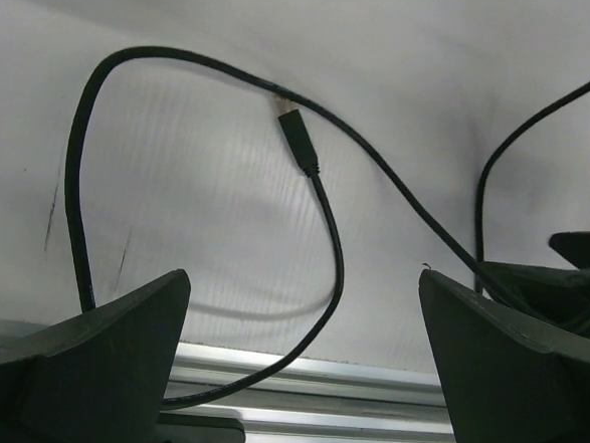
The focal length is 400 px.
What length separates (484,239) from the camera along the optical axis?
29.2 centimetres

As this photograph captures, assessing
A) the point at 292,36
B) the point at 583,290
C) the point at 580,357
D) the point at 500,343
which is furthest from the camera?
the point at 292,36

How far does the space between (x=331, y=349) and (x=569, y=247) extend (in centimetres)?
18.0

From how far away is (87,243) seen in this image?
226 mm

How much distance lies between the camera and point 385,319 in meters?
0.282

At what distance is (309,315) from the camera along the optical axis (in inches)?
10.48

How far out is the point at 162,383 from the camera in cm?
12.3

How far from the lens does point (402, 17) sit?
251 millimetres

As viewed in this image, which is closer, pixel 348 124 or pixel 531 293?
pixel 531 293

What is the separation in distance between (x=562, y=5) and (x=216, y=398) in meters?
0.362

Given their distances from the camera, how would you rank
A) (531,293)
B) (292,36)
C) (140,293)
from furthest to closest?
(292,36), (531,293), (140,293)

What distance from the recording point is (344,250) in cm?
26.5

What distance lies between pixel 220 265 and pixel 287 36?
144mm

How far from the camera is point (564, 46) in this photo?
28.5 centimetres

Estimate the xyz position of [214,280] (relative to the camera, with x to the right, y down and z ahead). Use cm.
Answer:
(-5.2, 3.7, 24.7)

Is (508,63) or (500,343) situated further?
(508,63)

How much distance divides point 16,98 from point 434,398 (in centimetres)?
34.4

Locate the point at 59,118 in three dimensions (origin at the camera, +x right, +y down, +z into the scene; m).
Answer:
(-0.127, -0.055, 0.213)

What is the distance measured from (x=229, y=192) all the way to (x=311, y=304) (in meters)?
0.093

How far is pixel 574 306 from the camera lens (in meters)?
0.182

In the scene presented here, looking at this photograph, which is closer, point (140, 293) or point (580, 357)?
point (580, 357)

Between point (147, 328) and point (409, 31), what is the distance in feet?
0.779

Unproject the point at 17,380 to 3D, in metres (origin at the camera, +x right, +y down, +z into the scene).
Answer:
(-0.045, 0.026, 0.063)
